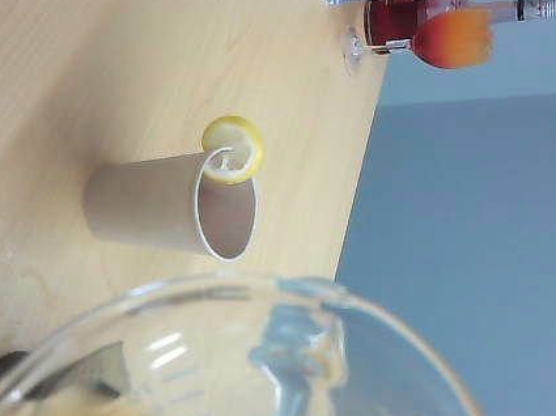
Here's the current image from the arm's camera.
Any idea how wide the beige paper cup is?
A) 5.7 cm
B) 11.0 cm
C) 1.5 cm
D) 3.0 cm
A) 5.7 cm
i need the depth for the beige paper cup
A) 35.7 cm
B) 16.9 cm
A) 35.7 cm
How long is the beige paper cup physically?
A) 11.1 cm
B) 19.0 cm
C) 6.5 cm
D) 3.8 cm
A) 11.1 cm
